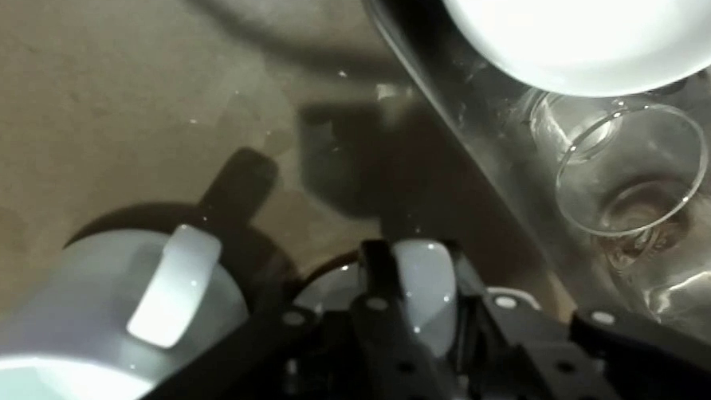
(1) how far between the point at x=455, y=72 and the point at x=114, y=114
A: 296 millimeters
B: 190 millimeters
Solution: B
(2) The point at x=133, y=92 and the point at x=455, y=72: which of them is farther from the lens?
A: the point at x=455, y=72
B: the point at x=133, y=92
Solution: A
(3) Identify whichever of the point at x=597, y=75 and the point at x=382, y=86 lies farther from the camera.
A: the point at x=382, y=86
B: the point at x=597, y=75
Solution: B
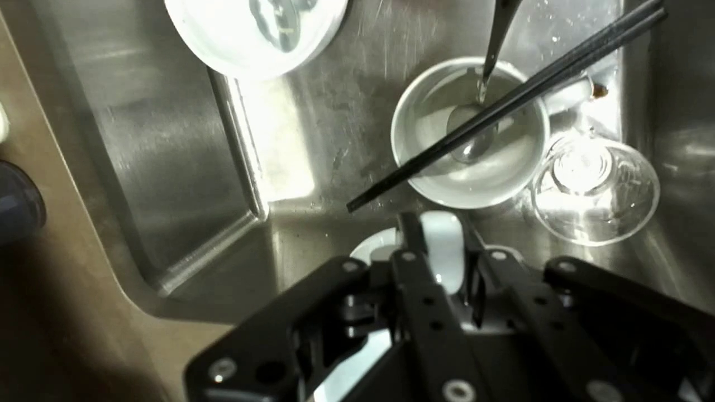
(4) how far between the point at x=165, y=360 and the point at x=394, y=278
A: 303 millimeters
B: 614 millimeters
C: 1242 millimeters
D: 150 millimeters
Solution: A
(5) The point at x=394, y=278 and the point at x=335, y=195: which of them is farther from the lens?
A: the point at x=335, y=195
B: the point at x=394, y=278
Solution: A
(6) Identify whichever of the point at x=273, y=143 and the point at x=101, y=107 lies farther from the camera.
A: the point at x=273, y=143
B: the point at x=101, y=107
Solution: A
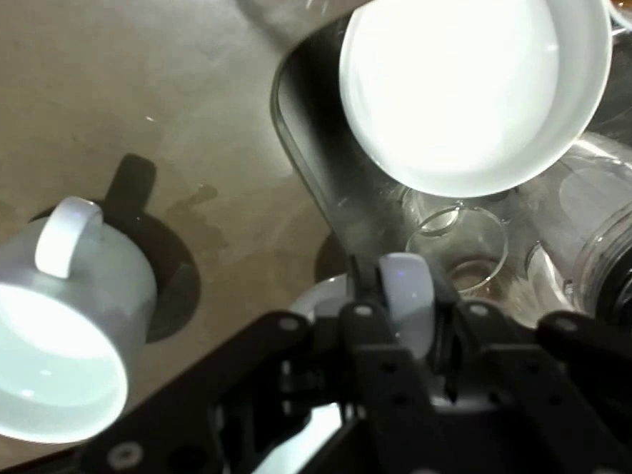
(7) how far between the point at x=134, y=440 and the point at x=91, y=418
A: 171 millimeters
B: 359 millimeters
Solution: A
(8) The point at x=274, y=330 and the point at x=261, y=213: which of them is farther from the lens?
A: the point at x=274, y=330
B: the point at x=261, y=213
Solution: B
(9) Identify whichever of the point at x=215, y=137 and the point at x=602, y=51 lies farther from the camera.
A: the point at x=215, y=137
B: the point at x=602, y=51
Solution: B
